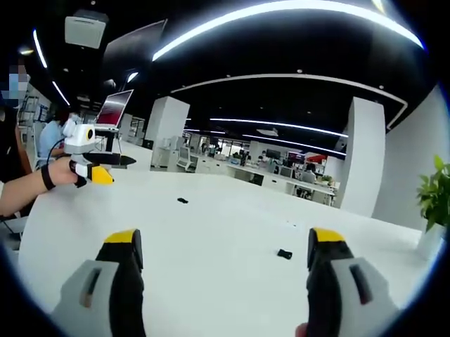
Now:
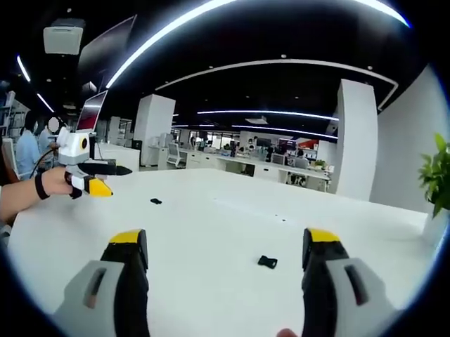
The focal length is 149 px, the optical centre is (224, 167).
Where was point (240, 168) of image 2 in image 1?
[248, 177]
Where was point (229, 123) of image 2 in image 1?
[240, 132]
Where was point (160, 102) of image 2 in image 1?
[175, 105]
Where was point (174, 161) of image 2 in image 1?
[183, 165]
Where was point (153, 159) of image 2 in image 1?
[163, 160]
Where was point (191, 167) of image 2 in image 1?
[201, 172]
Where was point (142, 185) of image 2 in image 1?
[165, 185]
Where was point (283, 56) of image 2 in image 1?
[298, 71]
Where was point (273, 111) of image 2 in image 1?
[285, 124]
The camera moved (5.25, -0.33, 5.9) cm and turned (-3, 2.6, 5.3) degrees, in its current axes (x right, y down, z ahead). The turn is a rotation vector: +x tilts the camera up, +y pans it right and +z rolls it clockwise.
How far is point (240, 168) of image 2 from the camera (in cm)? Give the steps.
In image 1: (248, 177)
Lens distortion: small
Without the rotation = (248, 177) rotated by (3, -2.6, -5.3) degrees = (242, 167)
Shift in x = 242 - 240 = 2 px, too small to triangulate
Depth by eye ≈ 348.1 cm
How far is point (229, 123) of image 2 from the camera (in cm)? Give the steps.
In image 1: (240, 132)
Lens distortion: small
Without the rotation = (240, 132) rotated by (3, -2.6, -5.3) degrees = (230, 123)
Shift in x = 230 - 229 = 1 px, too small to triangulate
Depth by eye ≈ 486.4 cm
